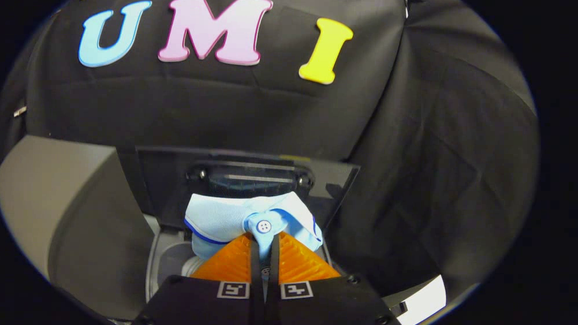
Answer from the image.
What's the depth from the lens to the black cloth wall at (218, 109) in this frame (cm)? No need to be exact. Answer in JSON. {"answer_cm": 60}
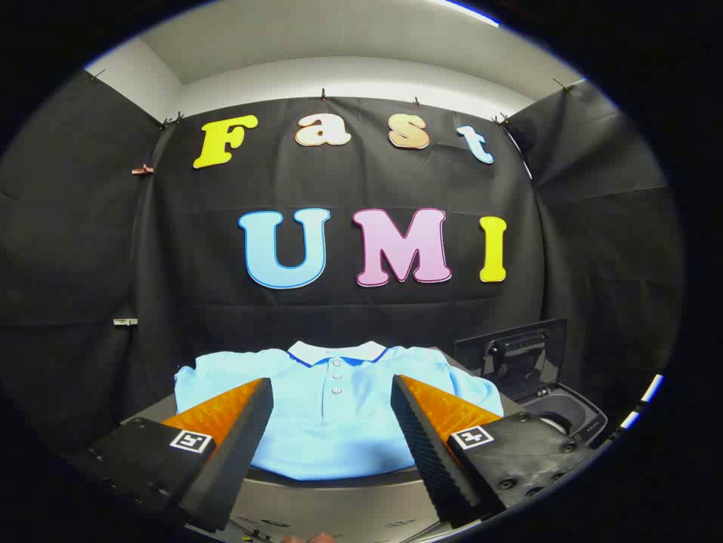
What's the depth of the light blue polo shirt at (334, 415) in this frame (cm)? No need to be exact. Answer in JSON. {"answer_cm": 19}
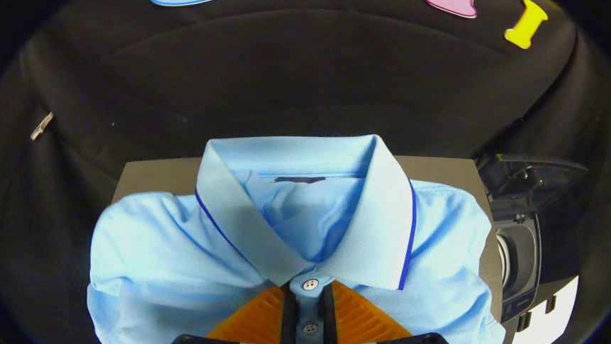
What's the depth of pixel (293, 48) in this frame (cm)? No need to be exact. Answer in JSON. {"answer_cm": 47}
